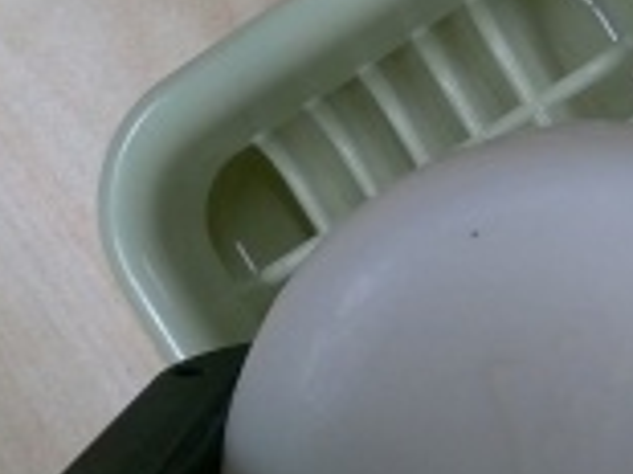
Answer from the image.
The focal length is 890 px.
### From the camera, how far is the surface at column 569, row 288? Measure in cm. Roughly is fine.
about 7 cm

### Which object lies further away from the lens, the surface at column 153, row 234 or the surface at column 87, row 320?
the surface at column 87, row 320

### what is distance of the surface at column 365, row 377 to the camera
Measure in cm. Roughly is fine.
about 7 cm

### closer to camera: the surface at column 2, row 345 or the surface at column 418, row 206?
the surface at column 418, row 206

